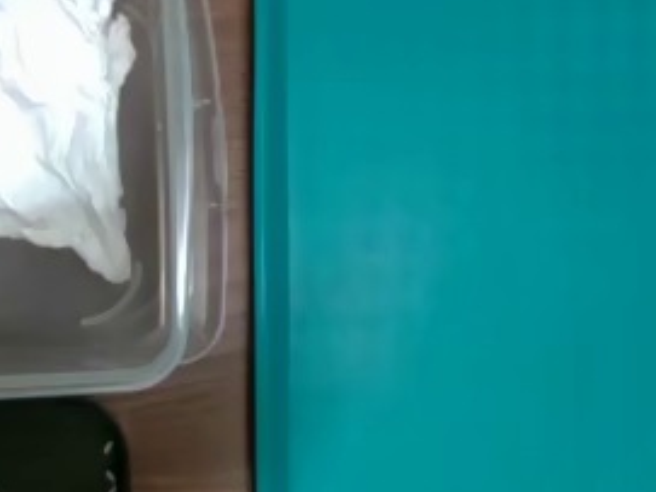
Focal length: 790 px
Input: Measure how far the surface at (x=603, y=369) and the surface at (x=487, y=238) are from each other.
(1) 16 centimetres
(2) 8 centimetres
Output: 2
Input: Range to the surface at (x=487, y=238)?
(1) 38 centimetres
(2) 13 centimetres
(3) 8 centimetres
(4) 22 centimetres
Output: 1
Input: does the camera sit more than 60 centimetres from the surface at (x=306, y=231)
(1) No
(2) Yes
Output: 1
Input: For this image, determine the depth of the surface at (x=306, y=105).
(1) 37 centimetres
(2) 17 centimetres
Output: 1
Input: please estimate depth for the surface at (x=603, y=369)
(1) 39 centimetres
(2) 12 centimetres
(3) 22 centimetres
Output: 1
Input: Can you tell how far the surface at (x=519, y=262) is from the camera?
(1) 56 centimetres
(2) 26 centimetres
(3) 38 centimetres
(4) 83 centimetres
Output: 3
